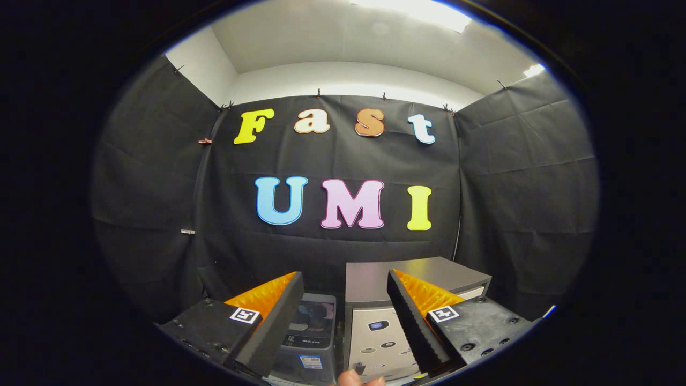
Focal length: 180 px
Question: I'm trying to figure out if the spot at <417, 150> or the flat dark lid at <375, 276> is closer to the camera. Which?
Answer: The flat dark lid at <375, 276>.

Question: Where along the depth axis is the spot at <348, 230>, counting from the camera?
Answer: 983 mm.

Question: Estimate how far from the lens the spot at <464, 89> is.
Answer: 1273 mm.

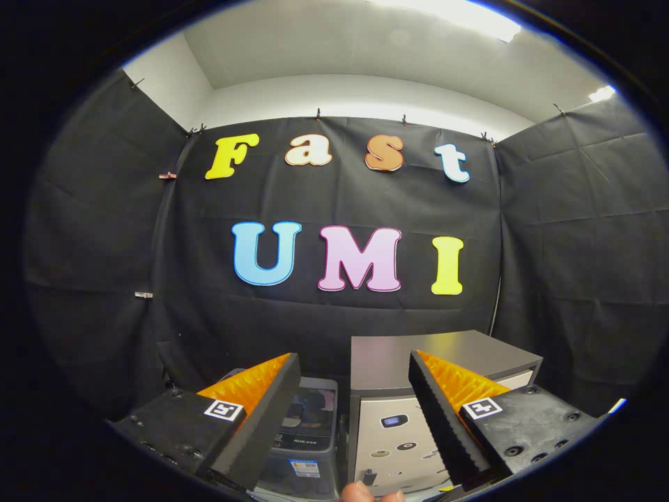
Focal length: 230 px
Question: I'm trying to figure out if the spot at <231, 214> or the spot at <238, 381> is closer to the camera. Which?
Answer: The spot at <238, 381>.

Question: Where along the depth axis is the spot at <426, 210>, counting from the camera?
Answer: 1051 mm.

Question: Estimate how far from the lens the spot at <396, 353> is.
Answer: 459 mm.

